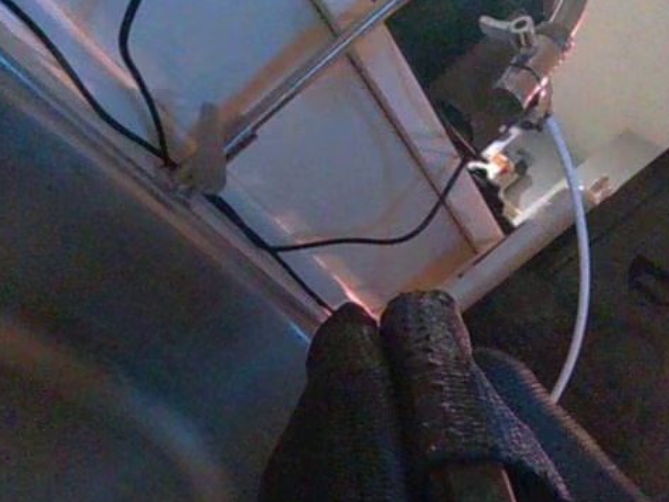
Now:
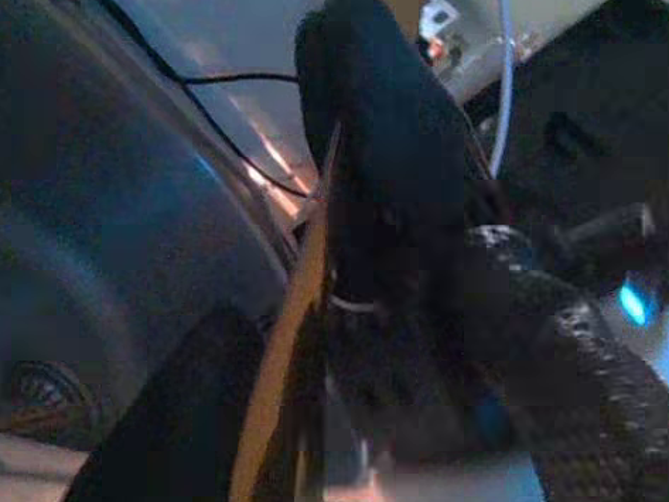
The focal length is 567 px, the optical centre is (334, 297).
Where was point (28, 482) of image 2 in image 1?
out of view
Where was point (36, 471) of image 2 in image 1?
out of view
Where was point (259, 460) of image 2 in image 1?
out of view
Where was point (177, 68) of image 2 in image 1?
[268, 240]
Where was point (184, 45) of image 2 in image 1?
[275, 219]
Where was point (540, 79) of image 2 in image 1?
[616, 224]
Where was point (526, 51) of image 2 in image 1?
[597, 195]
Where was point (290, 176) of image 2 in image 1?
hidden
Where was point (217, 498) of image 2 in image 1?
on the gripper
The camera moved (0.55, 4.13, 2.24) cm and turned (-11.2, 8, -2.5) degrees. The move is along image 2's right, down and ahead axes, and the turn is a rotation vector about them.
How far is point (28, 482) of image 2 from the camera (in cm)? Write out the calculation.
Same point in image 1: out of view, so can't triangulate
Depth by eye ≈ 14.4 cm
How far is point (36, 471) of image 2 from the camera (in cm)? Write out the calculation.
Same point in image 1: out of view, so can't triangulate
Depth by eye ≈ 14.8 cm
